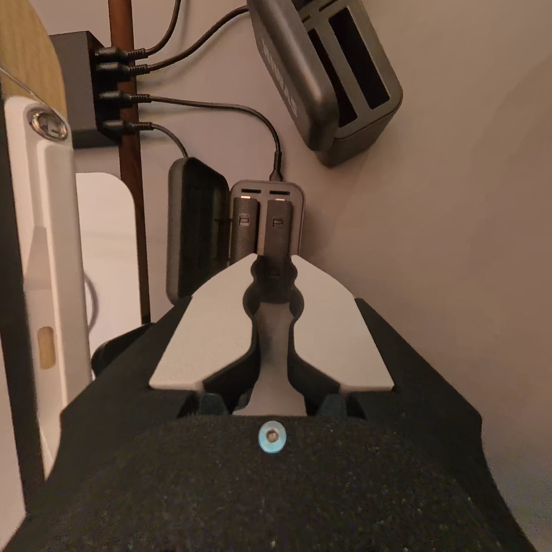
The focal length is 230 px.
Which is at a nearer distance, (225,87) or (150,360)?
(150,360)

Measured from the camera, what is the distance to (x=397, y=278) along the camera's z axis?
18.9cm

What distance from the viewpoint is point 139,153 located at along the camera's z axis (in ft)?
0.660

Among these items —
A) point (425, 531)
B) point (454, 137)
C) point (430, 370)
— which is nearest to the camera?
point (425, 531)

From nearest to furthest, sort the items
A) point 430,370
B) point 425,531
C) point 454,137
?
point 425,531, point 430,370, point 454,137

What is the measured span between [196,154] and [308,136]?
11.3cm

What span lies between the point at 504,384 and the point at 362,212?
18.0 centimetres

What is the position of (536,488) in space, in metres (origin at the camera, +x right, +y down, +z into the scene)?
(0.217, 0.176, 0.195)

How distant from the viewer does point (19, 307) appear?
0.324ft

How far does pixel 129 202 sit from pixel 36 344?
5.38 inches

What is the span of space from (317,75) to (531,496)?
0.346 metres

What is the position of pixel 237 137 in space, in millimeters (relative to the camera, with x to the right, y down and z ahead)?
(-31, -113, 190)

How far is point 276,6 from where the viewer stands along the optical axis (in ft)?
0.312

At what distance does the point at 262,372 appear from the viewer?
210mm

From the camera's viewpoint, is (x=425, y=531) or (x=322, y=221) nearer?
(x=425, y=531)

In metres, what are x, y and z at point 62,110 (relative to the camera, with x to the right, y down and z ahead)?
(-0.101, -0.079, 0.111)

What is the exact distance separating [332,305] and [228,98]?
7.53 inches

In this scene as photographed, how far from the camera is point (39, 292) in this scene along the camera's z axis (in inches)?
3.95

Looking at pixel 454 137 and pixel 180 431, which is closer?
pixel 180 431

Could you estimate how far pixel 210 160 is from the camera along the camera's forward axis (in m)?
0.194

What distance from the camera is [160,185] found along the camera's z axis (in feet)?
0.656

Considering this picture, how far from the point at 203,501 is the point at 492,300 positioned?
232 mm

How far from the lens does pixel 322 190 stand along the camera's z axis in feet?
0.615
